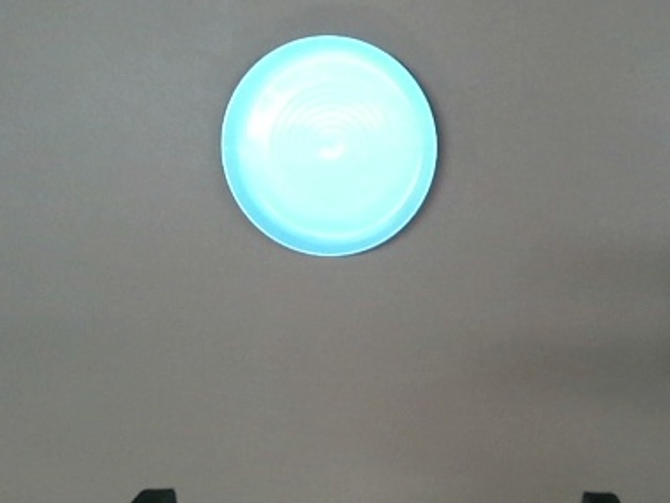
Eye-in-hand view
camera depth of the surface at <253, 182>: 0.614 m
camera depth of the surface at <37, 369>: 0.681 m
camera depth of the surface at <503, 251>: 0.592 m
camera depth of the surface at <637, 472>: 0.594 m
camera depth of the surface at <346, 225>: 0.608 m
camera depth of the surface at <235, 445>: 0.657 m
